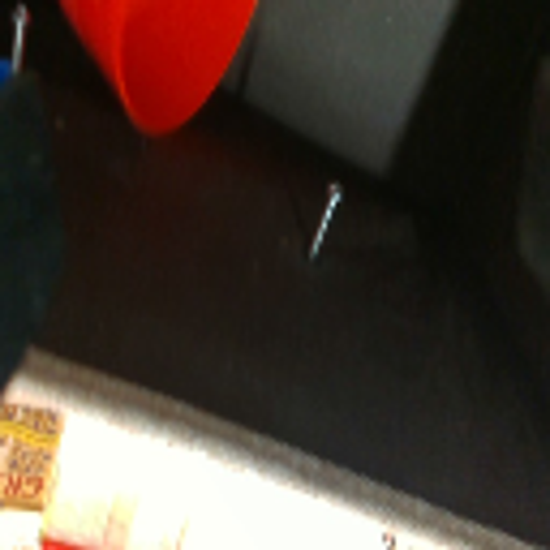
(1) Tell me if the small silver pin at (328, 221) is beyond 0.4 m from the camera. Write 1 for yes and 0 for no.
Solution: 0
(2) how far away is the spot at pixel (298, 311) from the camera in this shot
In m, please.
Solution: 0.196 m or so.
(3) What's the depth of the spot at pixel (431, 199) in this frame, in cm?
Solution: Close to 32.8 cm.
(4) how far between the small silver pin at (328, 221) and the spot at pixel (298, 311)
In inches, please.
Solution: Just about 1.6 in.
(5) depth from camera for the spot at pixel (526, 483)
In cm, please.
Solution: It's roughly 19.7 cm from the lens.
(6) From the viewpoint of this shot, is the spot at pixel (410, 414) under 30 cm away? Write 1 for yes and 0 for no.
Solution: 1
